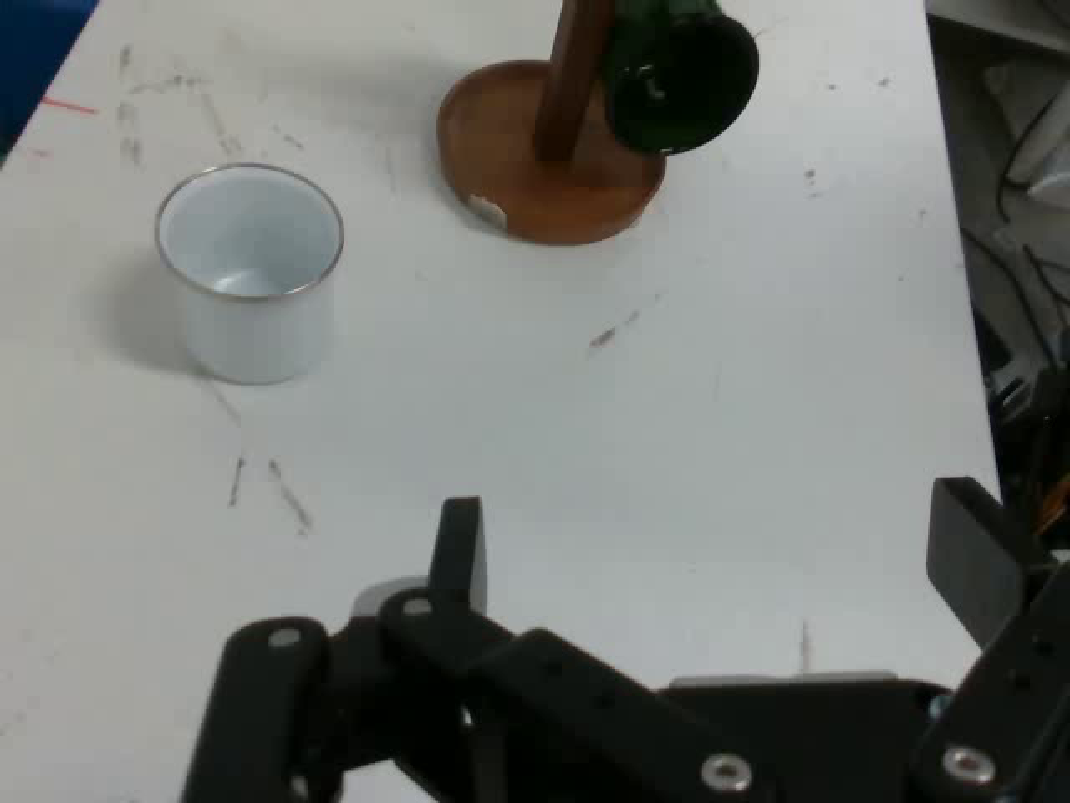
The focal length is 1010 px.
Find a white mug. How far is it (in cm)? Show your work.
Pixel: (251, 238)
Edge pixels: (249, 164), (249, 383)
Apparent size = 383 - 164 = 219 px
True size ~ 11.0 cm
Distance = focal length * true size / apparent size = 1010 * 11.0 / 219 = 50.7 cm
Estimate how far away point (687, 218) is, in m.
0.669
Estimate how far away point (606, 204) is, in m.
0.640
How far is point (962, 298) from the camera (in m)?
0.673
